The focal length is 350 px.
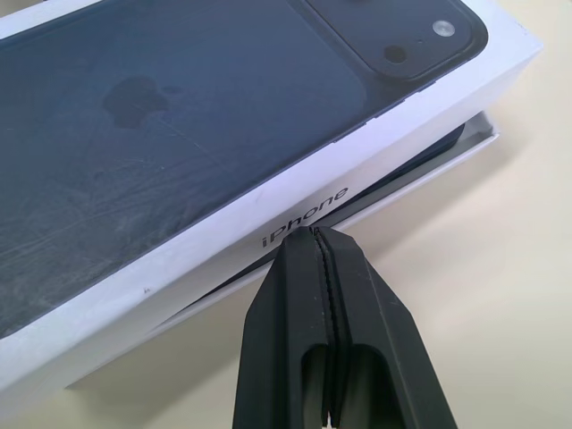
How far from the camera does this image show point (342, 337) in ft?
0.197

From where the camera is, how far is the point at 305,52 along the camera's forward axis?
10.0cm

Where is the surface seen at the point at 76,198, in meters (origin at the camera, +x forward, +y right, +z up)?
(0.082, -0.048, 0.004)

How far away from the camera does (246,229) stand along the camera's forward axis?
82mm

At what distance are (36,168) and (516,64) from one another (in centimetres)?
13.2

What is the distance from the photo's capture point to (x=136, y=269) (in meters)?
0.077

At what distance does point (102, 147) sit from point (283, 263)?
0.177 feet

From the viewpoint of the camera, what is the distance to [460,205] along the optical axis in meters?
0.132

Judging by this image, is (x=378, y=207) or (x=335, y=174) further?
(x=378, y=207)

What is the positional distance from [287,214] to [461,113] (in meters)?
0.064

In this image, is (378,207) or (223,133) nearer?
(223,133)

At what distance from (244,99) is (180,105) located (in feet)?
0.055

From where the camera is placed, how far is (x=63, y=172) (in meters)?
0.084

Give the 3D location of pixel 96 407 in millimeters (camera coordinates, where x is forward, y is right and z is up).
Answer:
(102, -54, -57)

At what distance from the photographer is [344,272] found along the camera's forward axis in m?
0.071

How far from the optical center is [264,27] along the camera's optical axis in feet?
0.337

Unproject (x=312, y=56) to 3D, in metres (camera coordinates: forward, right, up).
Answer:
(0.099, 0.009, 0.045)

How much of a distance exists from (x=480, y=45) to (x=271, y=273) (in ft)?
0.294

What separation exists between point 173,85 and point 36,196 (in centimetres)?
4.4

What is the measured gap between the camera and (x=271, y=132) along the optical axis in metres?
0.091
